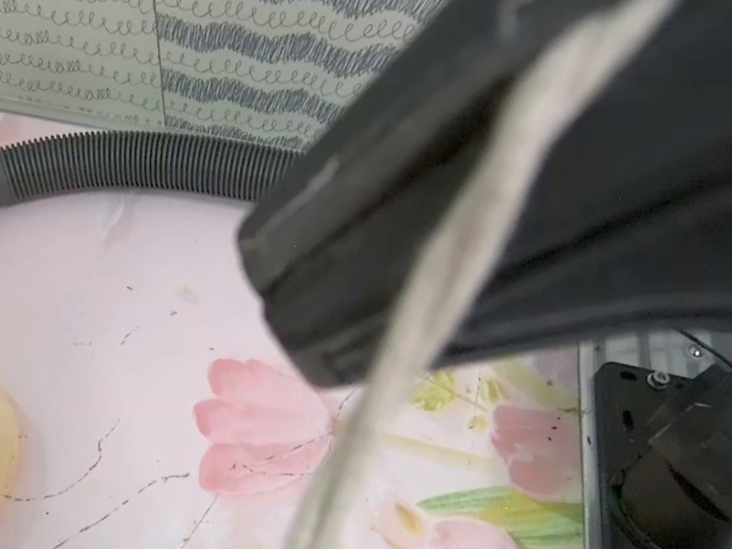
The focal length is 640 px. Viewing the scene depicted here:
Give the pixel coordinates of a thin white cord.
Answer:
[337, 473]

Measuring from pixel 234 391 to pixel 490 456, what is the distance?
0.588 ft

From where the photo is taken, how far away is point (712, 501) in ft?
1.21

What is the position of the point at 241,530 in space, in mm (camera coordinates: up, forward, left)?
(-156, 405, 79)

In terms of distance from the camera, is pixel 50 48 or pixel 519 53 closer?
pixel 519 53

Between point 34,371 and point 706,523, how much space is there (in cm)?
42.7

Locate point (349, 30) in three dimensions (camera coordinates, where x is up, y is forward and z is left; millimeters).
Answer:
(196, 600, 21)

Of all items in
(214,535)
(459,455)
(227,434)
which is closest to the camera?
(214,535)

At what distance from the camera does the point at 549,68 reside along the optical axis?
48 mm

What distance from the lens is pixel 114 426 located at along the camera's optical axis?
428mm

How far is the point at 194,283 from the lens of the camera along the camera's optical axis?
1.694 feet

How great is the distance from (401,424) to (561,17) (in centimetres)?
44.4

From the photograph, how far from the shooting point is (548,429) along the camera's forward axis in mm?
497

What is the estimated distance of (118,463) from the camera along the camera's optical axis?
412 mm

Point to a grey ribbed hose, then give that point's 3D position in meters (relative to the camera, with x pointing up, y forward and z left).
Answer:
(10,186), at (0.075, 0.508, 0.304)

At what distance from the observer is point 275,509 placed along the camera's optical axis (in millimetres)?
419

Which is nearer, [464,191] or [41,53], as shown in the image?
[464,191]

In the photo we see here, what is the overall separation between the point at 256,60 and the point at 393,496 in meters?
0.40

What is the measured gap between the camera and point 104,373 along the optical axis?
451 mm
